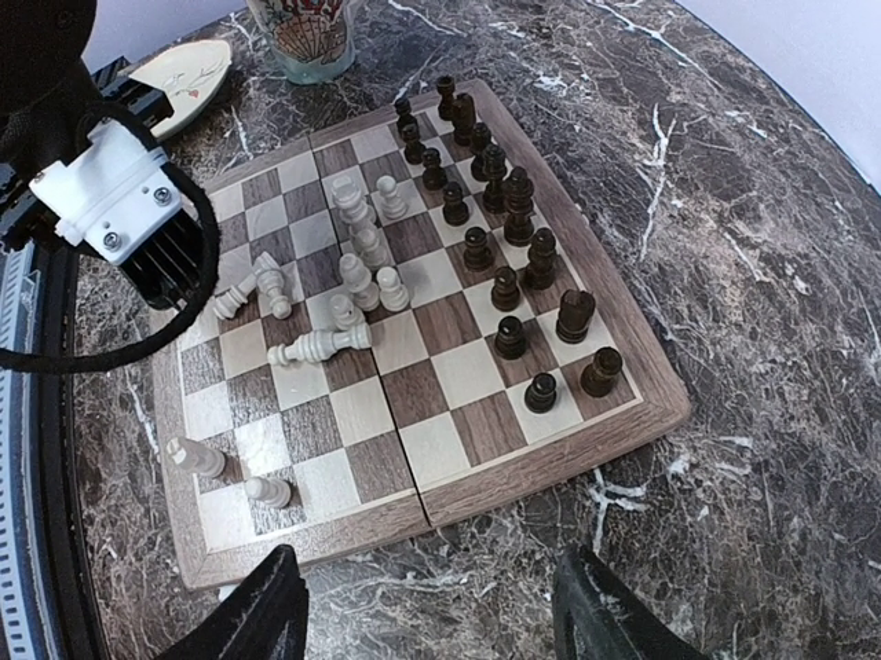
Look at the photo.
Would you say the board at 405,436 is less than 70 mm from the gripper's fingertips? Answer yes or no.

No.

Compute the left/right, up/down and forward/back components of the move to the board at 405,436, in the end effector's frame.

Left 12 mm, down 59 mm, forward 123 mm.

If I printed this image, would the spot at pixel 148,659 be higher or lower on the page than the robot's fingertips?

Lower.

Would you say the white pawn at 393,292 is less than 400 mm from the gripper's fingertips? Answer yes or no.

Yes.

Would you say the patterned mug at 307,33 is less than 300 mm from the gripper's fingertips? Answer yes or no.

No.

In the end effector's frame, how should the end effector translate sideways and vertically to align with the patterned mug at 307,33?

Left 107 mm, up 173 mm.

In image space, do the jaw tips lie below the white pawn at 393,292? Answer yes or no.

Yes.

